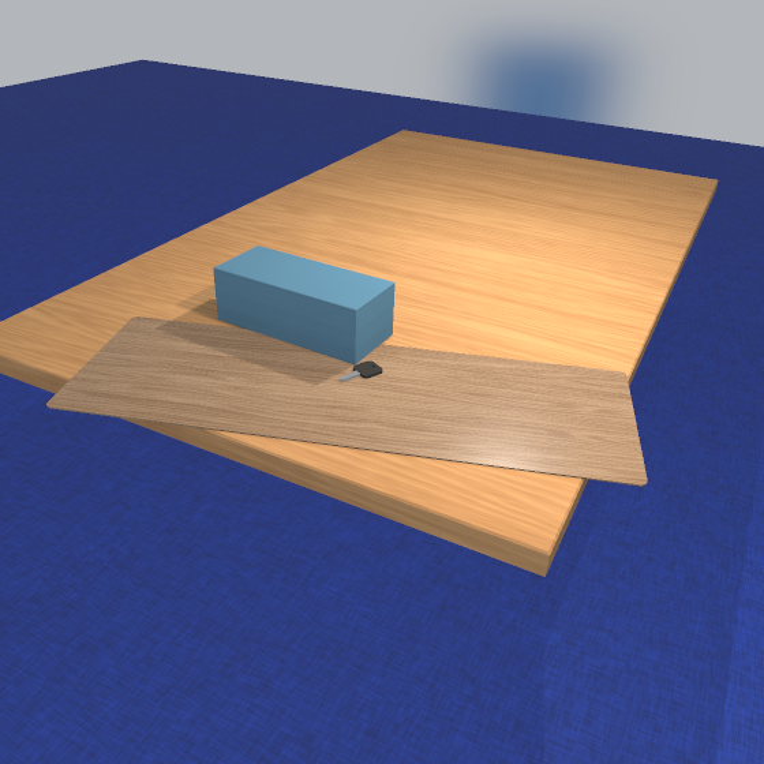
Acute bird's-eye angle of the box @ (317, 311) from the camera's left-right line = 30 degrees
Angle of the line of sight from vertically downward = 58 degrees
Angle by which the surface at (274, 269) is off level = 0 degrees
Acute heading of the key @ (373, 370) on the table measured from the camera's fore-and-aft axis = 52 degrees
